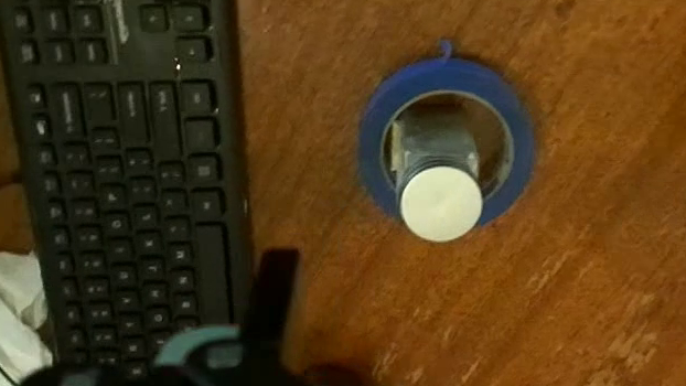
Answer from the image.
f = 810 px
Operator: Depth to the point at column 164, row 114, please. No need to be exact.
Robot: 49 centimetres.
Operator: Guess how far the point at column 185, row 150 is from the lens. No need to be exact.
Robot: 51 centimetres.
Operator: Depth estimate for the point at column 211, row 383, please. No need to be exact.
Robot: 11 centimetres.
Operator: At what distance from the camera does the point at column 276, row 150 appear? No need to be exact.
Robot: 52 centimetres.
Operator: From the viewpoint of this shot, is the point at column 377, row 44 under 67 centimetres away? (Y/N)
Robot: Y.
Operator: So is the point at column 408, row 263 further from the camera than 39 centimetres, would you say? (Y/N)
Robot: Y.
